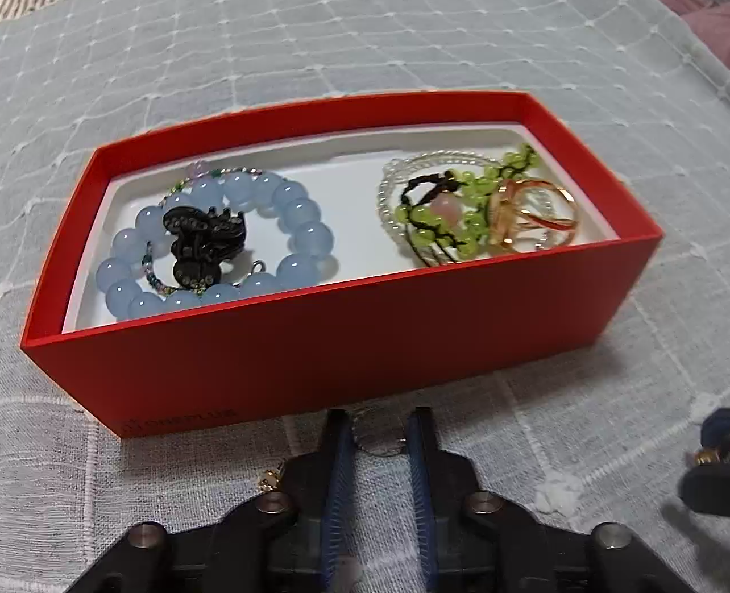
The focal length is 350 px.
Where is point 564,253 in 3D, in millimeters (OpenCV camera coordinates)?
(49, -11, 94)

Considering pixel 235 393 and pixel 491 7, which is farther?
pixel 491 7

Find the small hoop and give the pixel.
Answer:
(380, 436)

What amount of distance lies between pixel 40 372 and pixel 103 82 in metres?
0.408

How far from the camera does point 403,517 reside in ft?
0.343

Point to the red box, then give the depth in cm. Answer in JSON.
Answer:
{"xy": [328, 357], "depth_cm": 10.5}

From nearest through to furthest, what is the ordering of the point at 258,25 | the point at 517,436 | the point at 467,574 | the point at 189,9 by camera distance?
the point at 467,574
the point at 517,436
the point at 258,25
the point at 189,9

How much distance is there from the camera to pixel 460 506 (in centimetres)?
7.7

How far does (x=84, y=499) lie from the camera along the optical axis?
100mm

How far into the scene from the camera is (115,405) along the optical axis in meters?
0.102

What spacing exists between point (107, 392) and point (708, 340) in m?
0.224

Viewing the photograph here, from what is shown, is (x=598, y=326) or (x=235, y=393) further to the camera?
(x=598, y=326)

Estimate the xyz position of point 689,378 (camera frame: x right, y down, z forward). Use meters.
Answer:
(0.127, 0.032, 0.125)

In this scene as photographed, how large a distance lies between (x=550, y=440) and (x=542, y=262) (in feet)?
0.201

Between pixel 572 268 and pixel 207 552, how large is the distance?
0.357 feet

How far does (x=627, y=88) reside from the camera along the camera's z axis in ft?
1.061

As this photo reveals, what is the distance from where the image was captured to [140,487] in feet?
0.348

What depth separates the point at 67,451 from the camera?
0.110 m

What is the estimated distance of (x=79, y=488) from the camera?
0.335 ft
